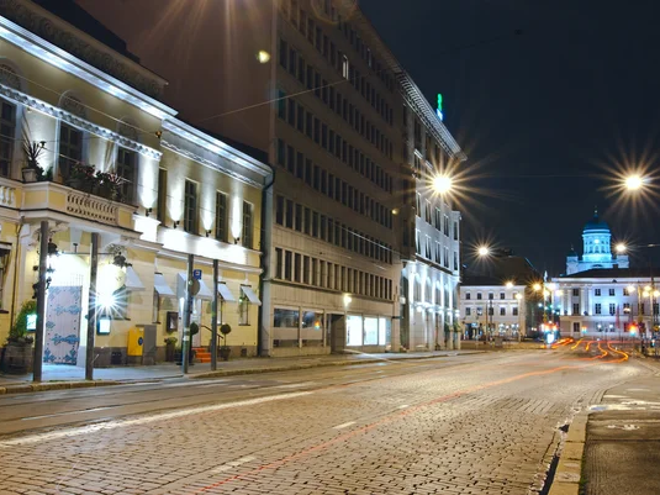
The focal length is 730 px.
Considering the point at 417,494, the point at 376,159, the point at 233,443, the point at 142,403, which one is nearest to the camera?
the point at 417,494

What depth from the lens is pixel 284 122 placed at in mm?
42708

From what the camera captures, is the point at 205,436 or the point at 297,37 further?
the point at 297,37

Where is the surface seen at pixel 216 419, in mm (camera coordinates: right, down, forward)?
(-1901, 2873, 12148)

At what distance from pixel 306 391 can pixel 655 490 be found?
11.3 meters

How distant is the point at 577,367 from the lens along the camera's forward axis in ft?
124

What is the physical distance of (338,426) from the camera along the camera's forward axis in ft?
38.6

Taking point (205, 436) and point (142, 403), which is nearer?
point (205, 436)

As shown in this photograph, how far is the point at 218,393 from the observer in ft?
57.5

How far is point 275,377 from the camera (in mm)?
25445

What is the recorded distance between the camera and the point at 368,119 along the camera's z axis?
57.4 meters

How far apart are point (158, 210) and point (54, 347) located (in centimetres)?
761

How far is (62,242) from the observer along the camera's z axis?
81.4 feet

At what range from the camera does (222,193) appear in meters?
36.4

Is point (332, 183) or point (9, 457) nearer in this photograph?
point (9, 457)

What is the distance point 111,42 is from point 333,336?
2598 centimetres

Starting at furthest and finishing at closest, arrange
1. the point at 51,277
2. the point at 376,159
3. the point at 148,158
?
the point at 376,159 → the point at 148,158 → the point at 51,277

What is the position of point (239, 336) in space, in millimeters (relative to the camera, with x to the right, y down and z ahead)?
(-4646, 4583, 37418)

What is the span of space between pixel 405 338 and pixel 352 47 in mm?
25317

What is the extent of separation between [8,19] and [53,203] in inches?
229

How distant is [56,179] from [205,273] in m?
10.9

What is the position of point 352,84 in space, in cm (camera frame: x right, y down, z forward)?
(165, -1209, 5388)

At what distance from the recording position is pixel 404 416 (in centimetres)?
1344
